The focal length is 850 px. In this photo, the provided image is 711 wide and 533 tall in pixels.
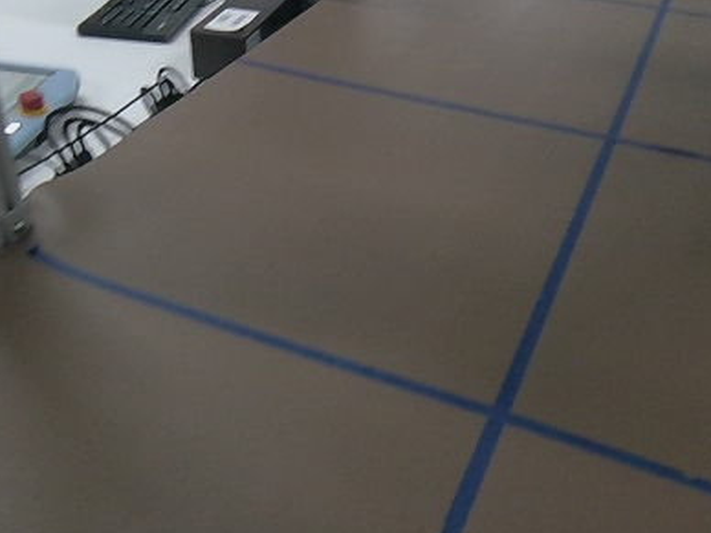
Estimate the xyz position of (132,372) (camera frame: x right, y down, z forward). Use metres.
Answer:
(-0.138, 0.066, 0.521)

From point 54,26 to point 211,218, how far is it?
749 mm

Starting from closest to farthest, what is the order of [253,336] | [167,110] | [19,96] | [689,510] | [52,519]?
[52,519] → [689,510] → [253,336] → [167,110] → [19,96]

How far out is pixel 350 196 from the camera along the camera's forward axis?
2.299 ft

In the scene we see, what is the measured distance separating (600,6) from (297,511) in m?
0.857

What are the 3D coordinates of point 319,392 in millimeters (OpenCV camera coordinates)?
(-22, 77, 519)

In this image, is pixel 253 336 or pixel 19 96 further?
pixel 19 96

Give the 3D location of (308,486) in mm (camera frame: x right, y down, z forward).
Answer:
(-25, 118, 461)

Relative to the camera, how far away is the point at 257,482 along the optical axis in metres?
0.461

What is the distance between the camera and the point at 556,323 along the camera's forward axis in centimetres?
58.6

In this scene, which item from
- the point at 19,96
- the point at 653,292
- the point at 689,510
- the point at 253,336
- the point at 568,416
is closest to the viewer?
the point at 689,510

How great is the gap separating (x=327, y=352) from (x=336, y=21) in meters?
0.588

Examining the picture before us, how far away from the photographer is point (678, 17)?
1069 mm

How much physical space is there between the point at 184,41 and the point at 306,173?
1.910 feet

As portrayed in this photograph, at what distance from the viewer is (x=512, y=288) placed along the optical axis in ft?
2.010

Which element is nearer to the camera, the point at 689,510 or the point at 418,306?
the point at 689,510

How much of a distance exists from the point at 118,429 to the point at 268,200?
0.262 meters

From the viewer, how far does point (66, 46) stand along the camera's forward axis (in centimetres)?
118.6

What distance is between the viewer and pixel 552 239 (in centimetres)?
66.7

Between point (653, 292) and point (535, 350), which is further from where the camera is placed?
point (653, 292)

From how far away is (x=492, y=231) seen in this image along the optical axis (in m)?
0.672

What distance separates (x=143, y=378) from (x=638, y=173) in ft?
1.537

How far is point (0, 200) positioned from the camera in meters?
0.594
